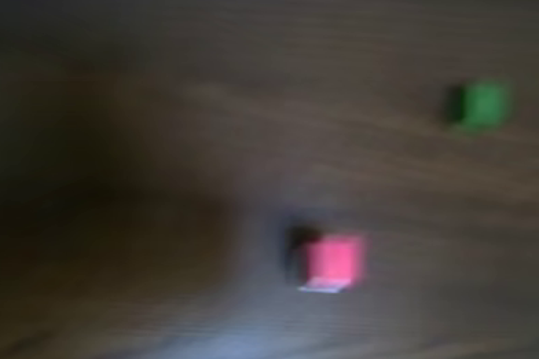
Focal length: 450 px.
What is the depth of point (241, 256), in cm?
29.0
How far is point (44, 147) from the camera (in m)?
0.27
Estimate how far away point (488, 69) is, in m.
0.35
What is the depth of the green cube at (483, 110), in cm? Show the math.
Physical size ≈ 3.4 cm
Edge pixels: (483, 81), (483, 129)
Size in pixels = 129 − 81 = 48 px
Distance from the camera = focal length × physical size / size in pixels = 450 × 3.4 / 48 = 31.9 cm
